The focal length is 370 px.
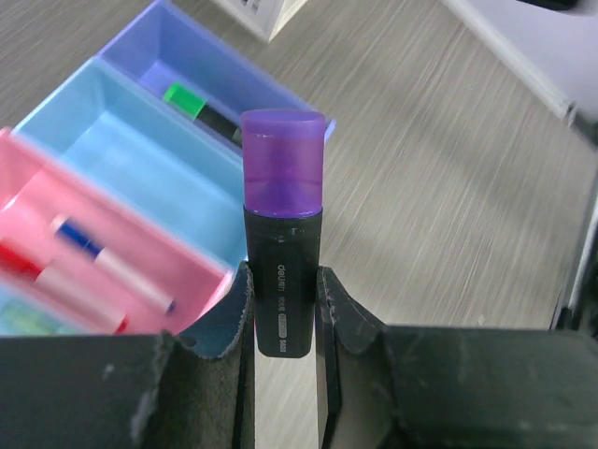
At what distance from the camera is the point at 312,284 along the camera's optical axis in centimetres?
13.8

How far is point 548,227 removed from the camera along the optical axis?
480 millimetres

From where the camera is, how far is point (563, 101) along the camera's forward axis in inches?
22.92

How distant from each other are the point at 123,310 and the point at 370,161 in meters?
0.280

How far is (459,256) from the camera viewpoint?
41.7 centimetres

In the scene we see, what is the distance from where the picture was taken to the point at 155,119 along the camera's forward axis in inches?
10.81

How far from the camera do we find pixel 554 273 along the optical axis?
0.467 meters

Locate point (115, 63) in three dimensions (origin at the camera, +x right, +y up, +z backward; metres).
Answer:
(-0.139, 0.123, -0.273)

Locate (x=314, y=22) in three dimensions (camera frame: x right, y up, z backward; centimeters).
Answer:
(1.7, 23.1, -41.4)

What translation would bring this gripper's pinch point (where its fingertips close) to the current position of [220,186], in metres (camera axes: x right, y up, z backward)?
(-0.067, 0.054, -0.177)

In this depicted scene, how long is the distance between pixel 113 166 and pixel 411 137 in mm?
317

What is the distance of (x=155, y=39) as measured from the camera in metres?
0.307

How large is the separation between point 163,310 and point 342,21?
0.373m

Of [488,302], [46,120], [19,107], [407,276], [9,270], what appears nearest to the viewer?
[46,120]

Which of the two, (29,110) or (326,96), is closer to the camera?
(29,110)

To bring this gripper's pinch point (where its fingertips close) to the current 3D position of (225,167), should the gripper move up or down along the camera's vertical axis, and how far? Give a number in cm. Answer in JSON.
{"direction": "up", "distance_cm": 6.4}

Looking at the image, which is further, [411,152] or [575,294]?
[575,294]

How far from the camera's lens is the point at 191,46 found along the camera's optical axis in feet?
0.985

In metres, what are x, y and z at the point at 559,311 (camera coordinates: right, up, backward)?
(0.325, -0.107, -0.454)

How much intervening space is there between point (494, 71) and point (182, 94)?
433 mm

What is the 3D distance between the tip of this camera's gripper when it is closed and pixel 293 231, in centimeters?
3.0

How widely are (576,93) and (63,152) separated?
0.737 metres

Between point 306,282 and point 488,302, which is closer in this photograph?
point 306,282

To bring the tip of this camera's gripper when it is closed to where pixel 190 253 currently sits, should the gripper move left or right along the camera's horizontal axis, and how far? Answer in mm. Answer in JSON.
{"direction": "left", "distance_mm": 71}

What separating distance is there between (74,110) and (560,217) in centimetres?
57.2

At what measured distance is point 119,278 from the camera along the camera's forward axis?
28.7 centimetres

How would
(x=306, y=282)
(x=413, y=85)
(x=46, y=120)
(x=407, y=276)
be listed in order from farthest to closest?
(x=413, y=85) > (x=407, y=276) > (x=46, y=120) > (x=306, y=282)
